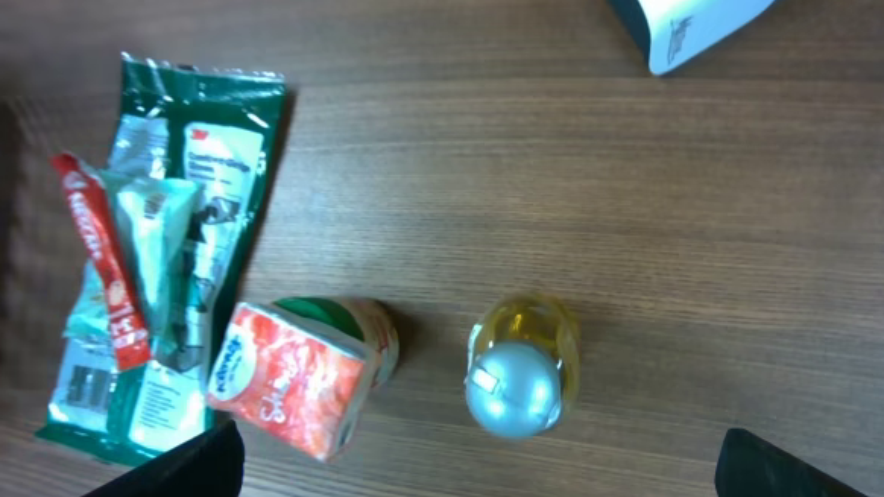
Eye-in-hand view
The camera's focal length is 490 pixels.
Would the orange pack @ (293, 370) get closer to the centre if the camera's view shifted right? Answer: no
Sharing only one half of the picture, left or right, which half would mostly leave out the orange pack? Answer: right
